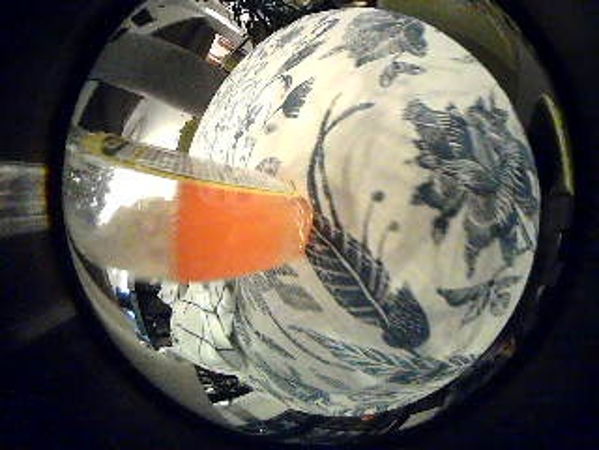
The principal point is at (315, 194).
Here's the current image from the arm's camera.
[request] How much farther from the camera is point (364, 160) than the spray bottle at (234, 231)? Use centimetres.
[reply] I'd say 3 centimeters.
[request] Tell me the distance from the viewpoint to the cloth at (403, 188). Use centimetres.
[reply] I'd estimate 5 centimeters.
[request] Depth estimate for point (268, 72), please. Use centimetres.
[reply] Its depth is about 15 centimeters.
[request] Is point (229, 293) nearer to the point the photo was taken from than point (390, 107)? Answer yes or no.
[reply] no
